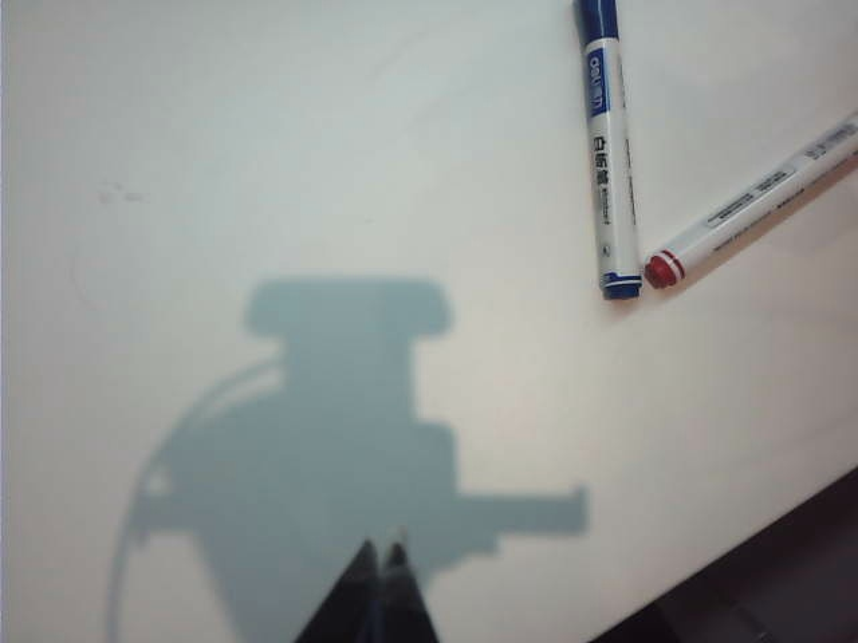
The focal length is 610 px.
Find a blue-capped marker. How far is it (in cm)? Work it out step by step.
Position in the image: (606, 106)
Endpoints: (592, 150), (628, 147)
Apparent size = √((628 − 592)² + (150 − 147)²) = 36 px
Real size ≈ 1.5 cm
Depth = focal length × real size / apparent size = 610 × 1.5 / 36 = 25.4 cm
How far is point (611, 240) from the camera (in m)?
0.27
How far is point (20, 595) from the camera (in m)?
0.27
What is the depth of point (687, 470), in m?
0.27
